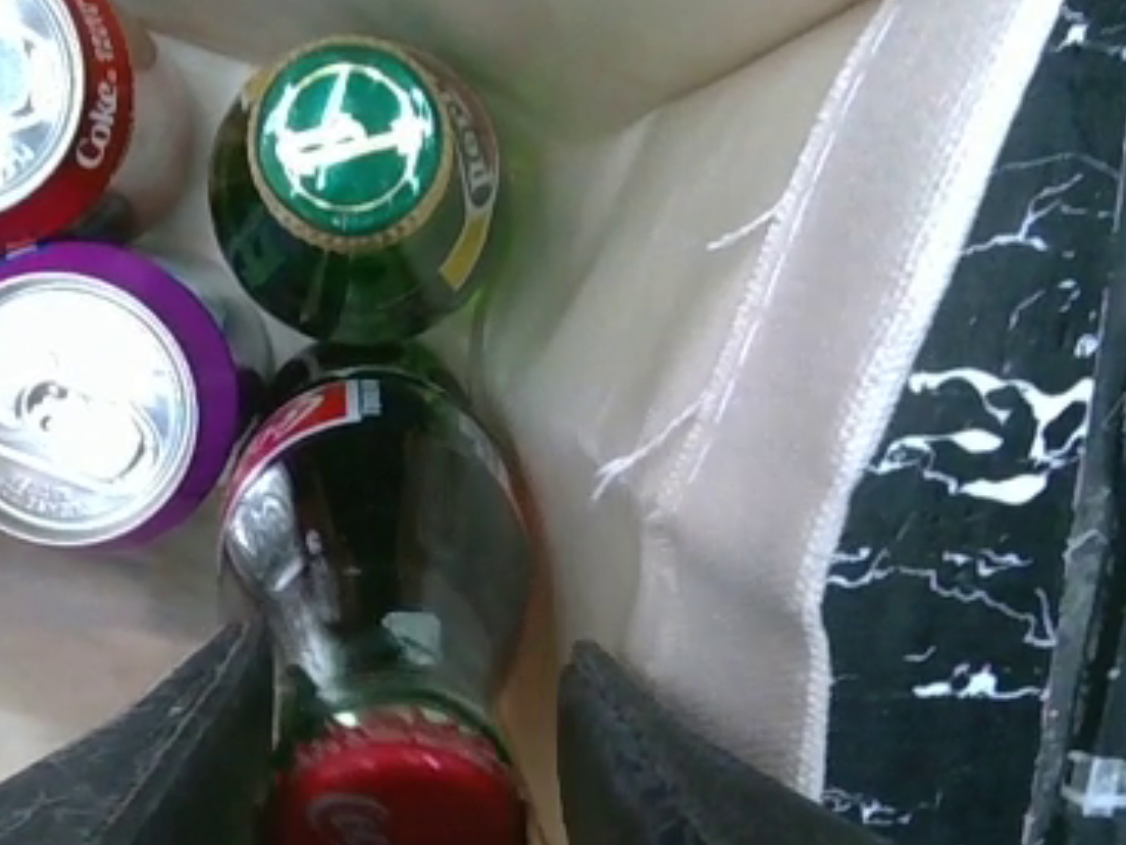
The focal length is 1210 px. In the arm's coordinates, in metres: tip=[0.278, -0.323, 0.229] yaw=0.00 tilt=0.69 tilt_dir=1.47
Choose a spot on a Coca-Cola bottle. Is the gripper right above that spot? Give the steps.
Coca-Cola bottle: at (384, 537)
Spot straight below the gripper: (410, 665)
Offset right in the image ≈ -0.002 m
Offset up in the image ≈ 0.013 m
Image right, in the arm's axes = (cos(yaw), sin(yaw)) = (cos(0.00), sin(0.00)) = (1.000, 0.000)
Image up, in the arm's axes = (-sin(yaw), cos(yaw)) = (0.000, 1.000)
Move = offset right * image right + offset up * image up = -0.002 * (1.000, 0.000) + 0.013 * (0.000, 1.000) = (-0.002, 0.013) m
Goal = tip + move = (0.278, -0.323) + (-0.002, 0.013) = (0.276, -0.310) m
Length of the move = sqrt((-0.002)^2 + 0.013^2) = 0.013 m
Lined up (within 0.02 m)? 0.013 < 0.02, so yes
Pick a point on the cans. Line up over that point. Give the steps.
Cans: at (74, 399)
Spot straight below the gripper: (410, 665)
Offset right in the image ≈ -0.060 m
Offset up in the image ≈ 0.024 m
Image right, in the arm's axes = (cos(yaw), sin(yaw)) = (cos(0.00), sin(0.00)) = (1.000, 0.000)
Image up, in the arm's axes = (-sin(yaw), cos(yaw)) = (0.000, 1.000)
Move = offset right * image right + offset up * image up = -0.060 * (1.000, 0.000) + 0.024 * (0.000, 1.000) = (-0.060, 0.024) m
Goal = tip + move = (0.278, -0.323) + (-0.060, 0.024) = (0.218, -0.299) m
Length of the move = sqrt((-0.060)^2 + 0.024^2) = 0.065 m
Lined up already (within 0.02 m)? 0.065 >= 0.02, so no
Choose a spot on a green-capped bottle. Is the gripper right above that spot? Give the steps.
Green-capped bottle: at (359, 154)
Spot straight below the gripper: (410, 665)
Offset right in the image ≈ -0.005 m
Offset up in the image ≈ 0.063 m
Image right, in the arm's axes = (cos(yaw), sin(yaw)) = (cos(0.00), sin(0.00)) = (1.000, 0.000)
Image up, in the arm's axes = (-sin(yaw), cos(yaw)) = (0.000, 1.000)
Move = offset right * image right + offset up * image up = -0.005 * (1.000, 0.000) + 0.063 * (0.000, 1.000) = (-0.005, 0.063) m
Goal = tip + move = (0.278, -0.323) + (-0.005, 0.063) = (0.273, -0.260) m
Length of the move = sqrt((-0.005)^2 + 0.063^2) = 0.063 m
Lined up (within 0.02 m)? 0.063 >= 0.02, so no
